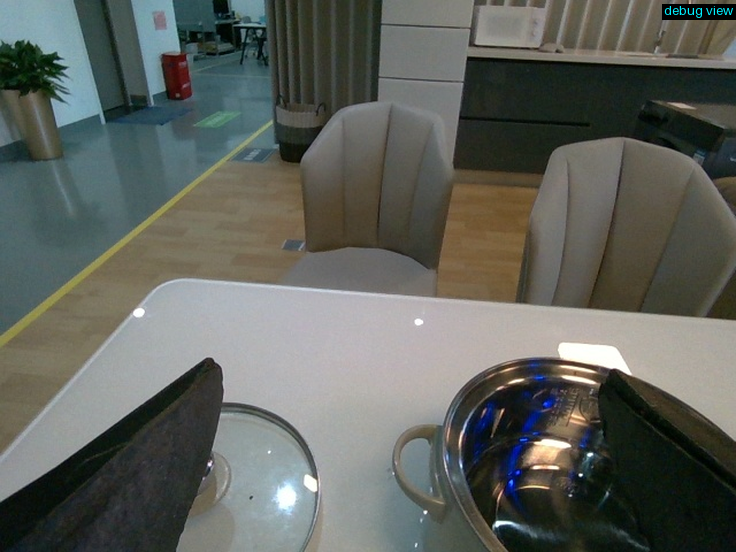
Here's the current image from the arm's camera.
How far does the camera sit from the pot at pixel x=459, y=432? 37.2 centimeters.
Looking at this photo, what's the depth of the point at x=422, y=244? 149.1 centimeters.
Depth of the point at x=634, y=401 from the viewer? 8.9 centimeters.
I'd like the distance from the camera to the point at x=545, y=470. 43.1 centimeters.
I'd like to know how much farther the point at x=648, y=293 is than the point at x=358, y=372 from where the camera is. 53.1 centimeters.
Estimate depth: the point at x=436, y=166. 134.6 centimeters.
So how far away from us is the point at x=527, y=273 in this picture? 113.9 centimeters.
